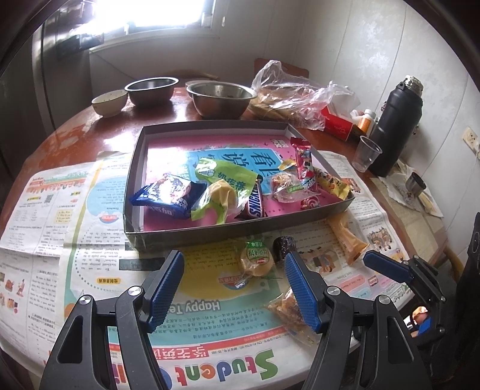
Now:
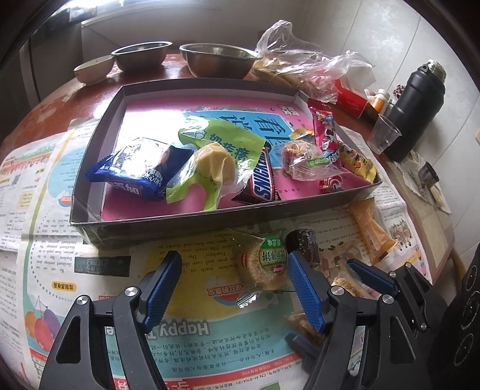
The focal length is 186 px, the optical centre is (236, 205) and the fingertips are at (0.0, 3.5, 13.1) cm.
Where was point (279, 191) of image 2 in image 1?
[267, 211]
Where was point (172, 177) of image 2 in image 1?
[194, 203]
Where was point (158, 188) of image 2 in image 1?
[186, 211]
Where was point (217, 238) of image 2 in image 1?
[225, 245]
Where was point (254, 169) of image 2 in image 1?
[249, 197]
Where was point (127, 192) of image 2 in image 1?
[161, 213]
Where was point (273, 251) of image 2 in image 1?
[256, 250]
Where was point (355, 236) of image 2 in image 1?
[332, 242]
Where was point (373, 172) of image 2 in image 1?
[347, 190]
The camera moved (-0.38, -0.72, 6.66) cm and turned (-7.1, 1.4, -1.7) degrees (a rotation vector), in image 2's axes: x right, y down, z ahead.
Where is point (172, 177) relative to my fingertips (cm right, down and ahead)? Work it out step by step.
Same point in image 1: (194, 203)
Lens distortion: too large to triangulate
Depth by eye ≈ 12.5 cm
Right of the camera ≈ -4.5 cm
Down from the camera ≈ -2.0 cm
From the fingertips = (right, down, depth) − fingertips = (-4.5, -2.0, 12.5) − (0.0, 3.5, 13.1) = (-4.5, -5.5, -0.6) cm
Between the fingers? no
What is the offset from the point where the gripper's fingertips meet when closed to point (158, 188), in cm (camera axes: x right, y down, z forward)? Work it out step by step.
Same point in image 1: (186, 211)
Lens distortion: too large to triangulate
Depth by eye ≈ 11.7 cm
Right of the camera ≈ -5.2 cm
Down from the camera ≈ -1.1 cm
From the fingertips = (right, down, depth) − fingertips = (-5.2, -1.1, 11.7) − (0.0, 3.5, 13.1) = (-5.2, -4.6, -1.4) cm
Between the fingers? no
